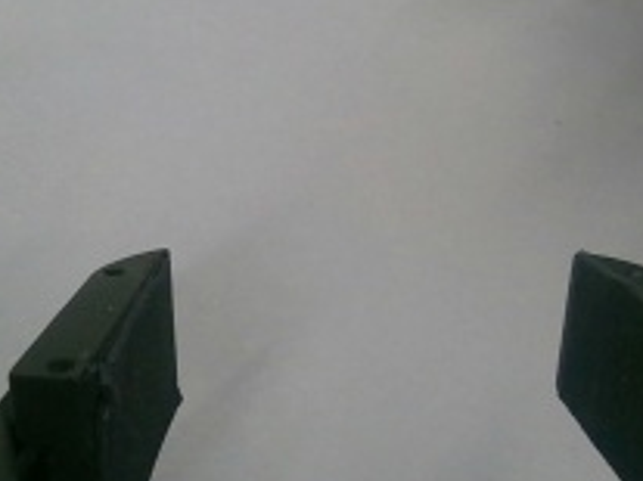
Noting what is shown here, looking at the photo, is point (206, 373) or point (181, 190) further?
point (181, 190)

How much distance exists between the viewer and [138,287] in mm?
91

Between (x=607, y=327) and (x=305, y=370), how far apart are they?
87 mm

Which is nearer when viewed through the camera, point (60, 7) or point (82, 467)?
point (82, 467)

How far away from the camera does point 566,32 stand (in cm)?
29.4

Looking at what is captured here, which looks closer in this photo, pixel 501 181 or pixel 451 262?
pixel 451 262

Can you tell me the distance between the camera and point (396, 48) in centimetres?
24.5

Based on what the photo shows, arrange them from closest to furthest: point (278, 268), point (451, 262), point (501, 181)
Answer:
point (278, 268)
point (451, 262)
point (501, 181)

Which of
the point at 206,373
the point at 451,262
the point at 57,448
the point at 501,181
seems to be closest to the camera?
the point at 57,448

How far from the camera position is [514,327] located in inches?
8.02

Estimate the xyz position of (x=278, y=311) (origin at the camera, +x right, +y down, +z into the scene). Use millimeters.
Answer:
(-11, 19, 176)

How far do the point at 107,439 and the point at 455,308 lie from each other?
0.142 metres

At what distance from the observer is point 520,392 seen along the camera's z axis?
0.193m

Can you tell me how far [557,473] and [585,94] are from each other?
15.9 cm

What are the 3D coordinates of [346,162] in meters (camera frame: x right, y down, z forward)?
(0.007, -0.023, 0.210)

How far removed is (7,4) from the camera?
0.191 metres

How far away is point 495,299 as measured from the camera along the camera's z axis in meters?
0.206

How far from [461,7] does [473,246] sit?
110 millimetres

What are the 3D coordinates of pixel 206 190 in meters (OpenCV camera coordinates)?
(-0.032, -0.013, 0.185)

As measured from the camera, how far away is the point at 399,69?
0.241m

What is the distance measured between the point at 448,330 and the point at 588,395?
0.089m

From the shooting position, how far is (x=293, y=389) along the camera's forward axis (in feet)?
0.545

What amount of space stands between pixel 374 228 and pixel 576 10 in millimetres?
170
